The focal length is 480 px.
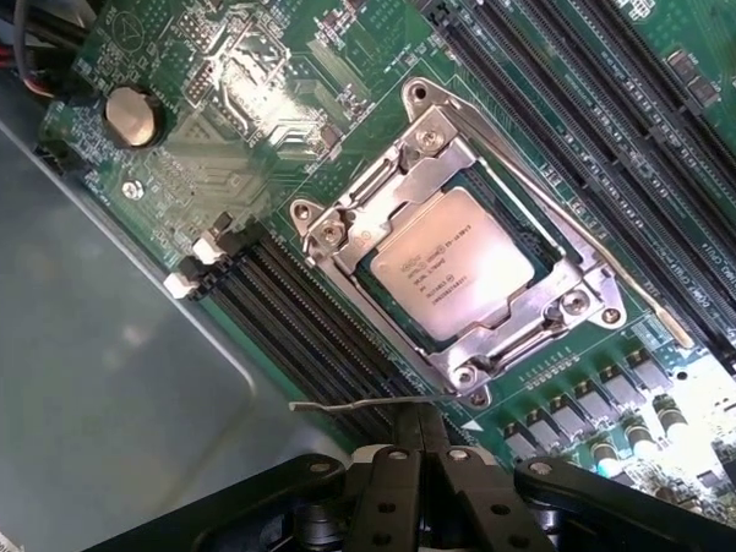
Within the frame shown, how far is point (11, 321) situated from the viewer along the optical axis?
0.466 ft

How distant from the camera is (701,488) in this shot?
0.168 m

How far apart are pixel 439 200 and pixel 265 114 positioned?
6.5 cm

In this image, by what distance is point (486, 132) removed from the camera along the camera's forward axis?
143 mm

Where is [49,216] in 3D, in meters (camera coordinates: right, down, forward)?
(-0.115, -0.022, 0.175)

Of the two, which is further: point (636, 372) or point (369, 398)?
point (369, 398)

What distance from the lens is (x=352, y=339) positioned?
180mm

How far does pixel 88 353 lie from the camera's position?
0.153 meters

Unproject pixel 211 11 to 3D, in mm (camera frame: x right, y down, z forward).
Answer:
(-50, -85, 156)

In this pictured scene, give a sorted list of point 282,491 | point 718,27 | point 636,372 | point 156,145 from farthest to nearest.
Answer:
point 156,145
point 636,372
point 718,27
point 282,491

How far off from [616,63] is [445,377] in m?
0.110

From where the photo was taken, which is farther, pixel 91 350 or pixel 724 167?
pixel 91 350

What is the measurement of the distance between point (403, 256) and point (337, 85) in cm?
5.8

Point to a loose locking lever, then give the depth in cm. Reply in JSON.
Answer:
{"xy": [350, 404], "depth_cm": 19.1}

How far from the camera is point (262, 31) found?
0.153 metres

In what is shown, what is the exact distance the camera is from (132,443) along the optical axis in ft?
0.476

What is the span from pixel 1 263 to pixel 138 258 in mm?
47

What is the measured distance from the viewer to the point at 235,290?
18.4 cm
